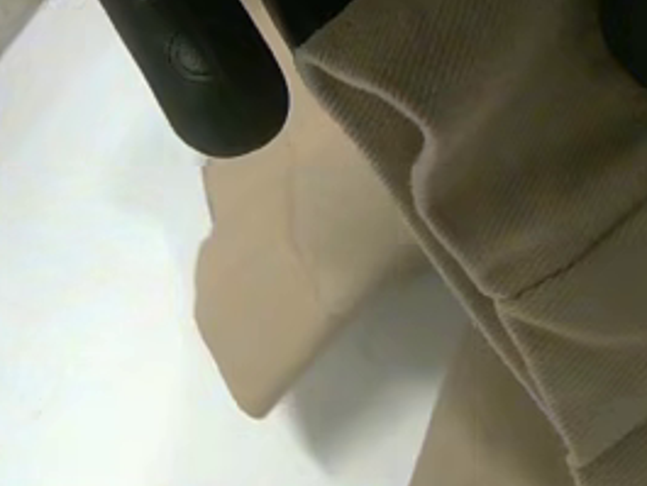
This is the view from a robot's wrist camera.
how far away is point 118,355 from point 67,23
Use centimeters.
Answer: 34.6 centimeters
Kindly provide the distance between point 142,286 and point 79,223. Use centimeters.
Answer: 9.1 centimeters
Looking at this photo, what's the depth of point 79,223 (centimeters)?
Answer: 46.7 centimeters
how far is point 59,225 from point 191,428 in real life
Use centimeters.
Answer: 19.6 centimeters
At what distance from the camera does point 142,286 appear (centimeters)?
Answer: 39.2 centimeters
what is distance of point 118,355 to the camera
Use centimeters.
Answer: 37.3 centimeters
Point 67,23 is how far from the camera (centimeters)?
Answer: 65.0 centimeters
